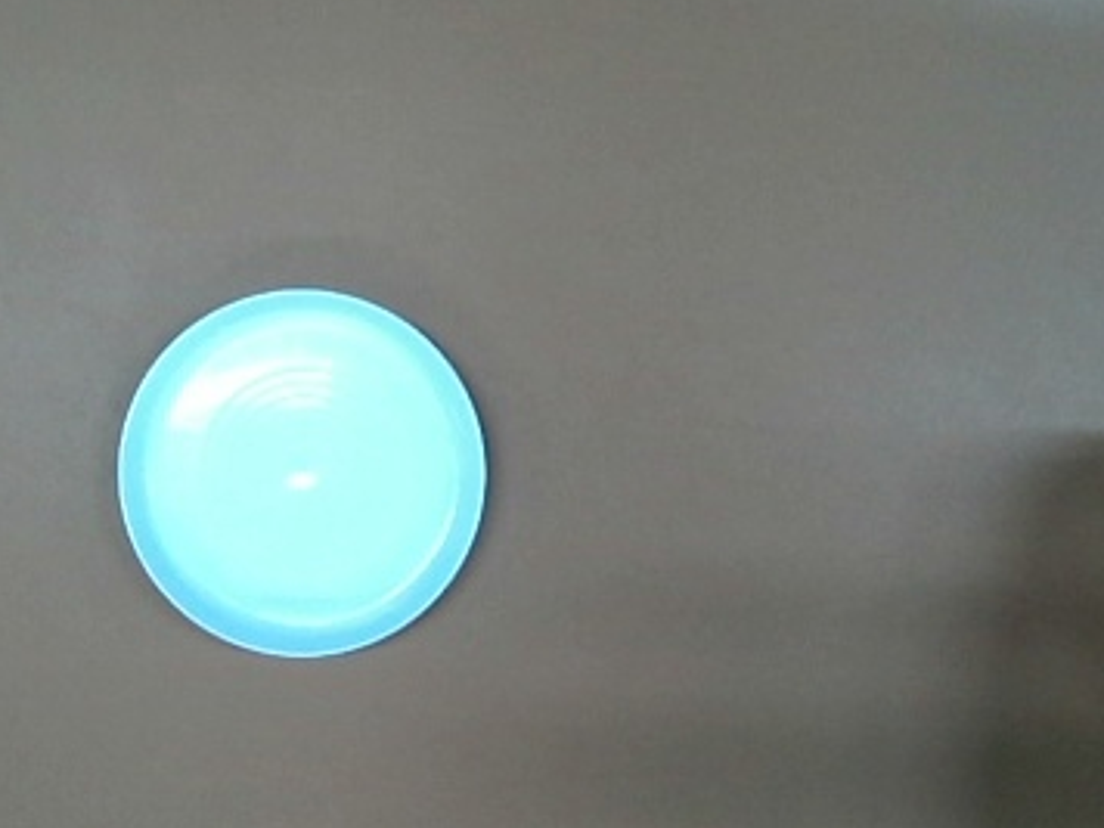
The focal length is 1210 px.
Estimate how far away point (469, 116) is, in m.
0.619
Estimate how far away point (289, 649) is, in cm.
61.6
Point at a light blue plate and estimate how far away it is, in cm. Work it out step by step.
Location: (302, 451)
Edges: (119, 472), (485, 472)
Apparent size = 485 - 119 = 366 px
Actual size ~ 18.7 cm
Distance from the camera = focal length * actual size / apparent size = 1210 * 18.7 / 366 = 61.8 cm
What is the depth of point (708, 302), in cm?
62.3
